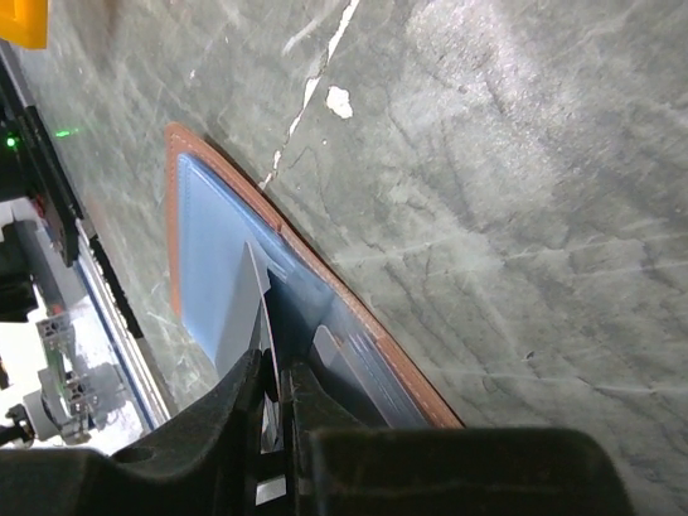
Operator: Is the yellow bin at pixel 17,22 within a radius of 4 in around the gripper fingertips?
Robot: No.
